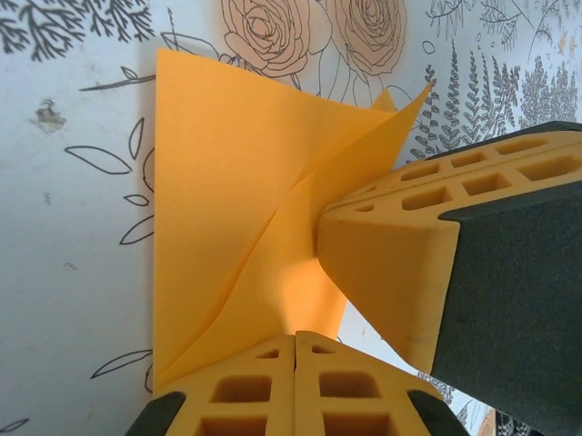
the point at column 397, row 117 further than 6 centimeters from cam Answer: yes
What's the range from the camera to the point at column 514, row 237? No need to be exact. Answer: 6 centimeters
Give me the range from the camera to the point at column 319, row 258. No need to be exact. Answer: 10 centimeters
How far is the point at column 92, row 396 from where the picture was taken? No need to be exact. Answer: 6 centimeters
How far apart are the point at column 92, row 396 and the point at column 397, row 117 in real space, point to point? No need to be exact. Answer: 10 centimeters
How far is the point at column 328, row 288 from where the picture was taken? No need to be exact. Answer: 10 centimeters
